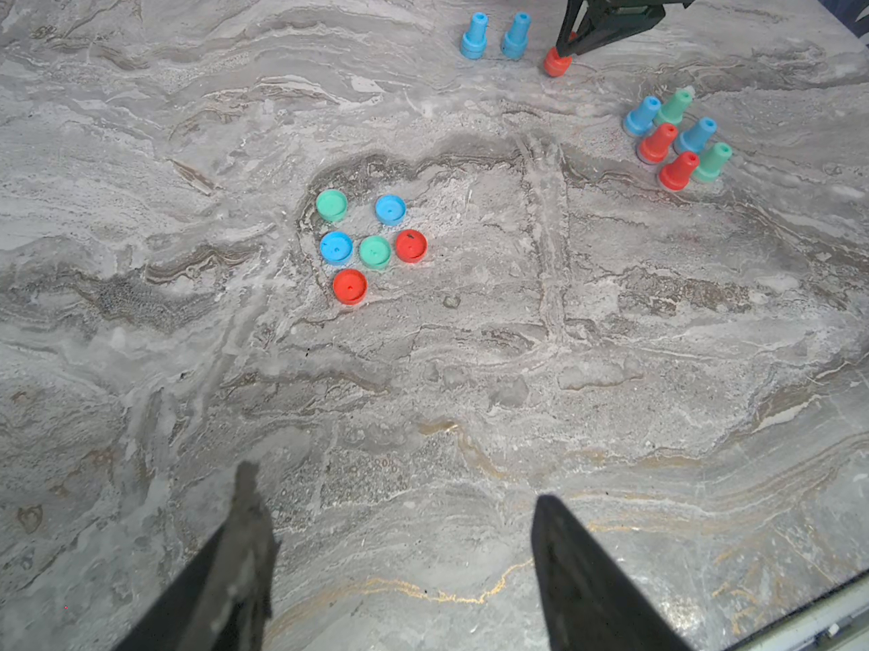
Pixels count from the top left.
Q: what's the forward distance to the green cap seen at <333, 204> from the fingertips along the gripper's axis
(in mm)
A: approx. 306 mm
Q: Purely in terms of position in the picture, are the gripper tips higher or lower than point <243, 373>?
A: lower
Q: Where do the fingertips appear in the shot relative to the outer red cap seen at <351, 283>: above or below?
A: below
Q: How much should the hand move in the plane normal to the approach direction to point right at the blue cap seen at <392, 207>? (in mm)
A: left by 8 mm, then down by 45 mm
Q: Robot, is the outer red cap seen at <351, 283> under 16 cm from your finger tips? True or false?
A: false
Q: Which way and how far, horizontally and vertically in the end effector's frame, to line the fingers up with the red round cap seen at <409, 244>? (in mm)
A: right by 6 mm, then down by 66 mm
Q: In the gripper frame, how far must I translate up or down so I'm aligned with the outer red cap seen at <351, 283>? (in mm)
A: down by 83 mm
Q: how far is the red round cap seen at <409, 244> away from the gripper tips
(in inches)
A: approx. 11.4 in
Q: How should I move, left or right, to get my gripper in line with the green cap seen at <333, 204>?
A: left
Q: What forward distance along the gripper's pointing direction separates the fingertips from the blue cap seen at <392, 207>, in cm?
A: approx. 30.6 cm
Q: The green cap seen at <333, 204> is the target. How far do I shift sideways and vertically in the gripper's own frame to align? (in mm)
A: left by 58 mm, then down by 42 mm
